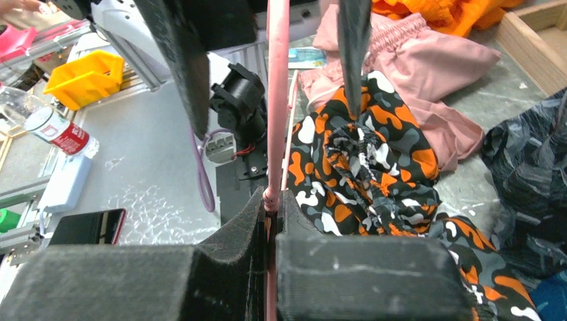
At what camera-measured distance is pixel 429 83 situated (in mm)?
474

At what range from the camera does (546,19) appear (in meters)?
0.52

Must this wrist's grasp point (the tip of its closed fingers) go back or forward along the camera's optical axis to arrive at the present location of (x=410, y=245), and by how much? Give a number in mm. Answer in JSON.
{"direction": "back", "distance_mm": 115}

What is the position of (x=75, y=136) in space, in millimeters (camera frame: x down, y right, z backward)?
(-48, -459, -618)

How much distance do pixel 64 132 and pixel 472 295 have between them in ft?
2.42

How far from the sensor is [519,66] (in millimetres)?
508

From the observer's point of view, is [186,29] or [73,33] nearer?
[186,29]

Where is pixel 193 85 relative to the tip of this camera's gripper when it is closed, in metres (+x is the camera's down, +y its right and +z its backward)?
(-0.060, -0.048, -0.015)

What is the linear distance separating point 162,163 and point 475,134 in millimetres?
571

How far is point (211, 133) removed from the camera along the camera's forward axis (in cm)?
60.3

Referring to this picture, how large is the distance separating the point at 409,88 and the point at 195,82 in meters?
0.40

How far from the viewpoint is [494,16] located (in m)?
0.54

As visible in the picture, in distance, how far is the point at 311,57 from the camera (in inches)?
25.71

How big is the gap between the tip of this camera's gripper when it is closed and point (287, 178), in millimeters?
307

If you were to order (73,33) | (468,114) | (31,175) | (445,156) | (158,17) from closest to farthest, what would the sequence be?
(158,17) < (445,156) < (468,114) < (31,175) < (73,33)

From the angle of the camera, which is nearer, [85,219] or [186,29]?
[186,29]

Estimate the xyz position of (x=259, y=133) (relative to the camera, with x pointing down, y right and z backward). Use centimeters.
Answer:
(-4.8, -5.4, -54.3)

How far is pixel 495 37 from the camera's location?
551mm

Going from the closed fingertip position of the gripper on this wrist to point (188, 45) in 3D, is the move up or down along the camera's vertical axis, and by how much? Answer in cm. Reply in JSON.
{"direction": "up", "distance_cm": 8.4}

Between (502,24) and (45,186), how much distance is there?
3.217ft

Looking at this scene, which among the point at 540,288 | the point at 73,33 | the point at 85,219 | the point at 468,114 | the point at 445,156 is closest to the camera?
the point at 540,288

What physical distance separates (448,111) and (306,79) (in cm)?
27.0

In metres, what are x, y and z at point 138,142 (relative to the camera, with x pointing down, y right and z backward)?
(-0.037, -0.341, -0.653)

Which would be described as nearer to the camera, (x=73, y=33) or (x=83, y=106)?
(x=83, y=106)

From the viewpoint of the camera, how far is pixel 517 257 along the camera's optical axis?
0.33 metres

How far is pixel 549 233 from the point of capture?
0.31m

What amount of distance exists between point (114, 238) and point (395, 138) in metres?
0.51
